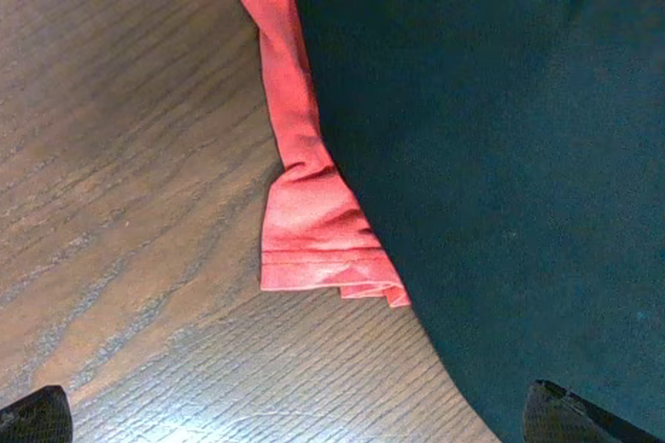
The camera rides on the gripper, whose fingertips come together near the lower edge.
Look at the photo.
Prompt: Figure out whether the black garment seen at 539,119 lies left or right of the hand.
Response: right

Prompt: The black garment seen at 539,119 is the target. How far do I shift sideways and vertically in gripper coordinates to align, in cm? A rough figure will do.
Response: right 13 cm, up 4 cm

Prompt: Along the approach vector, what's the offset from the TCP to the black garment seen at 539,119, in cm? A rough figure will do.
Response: ~18 cm

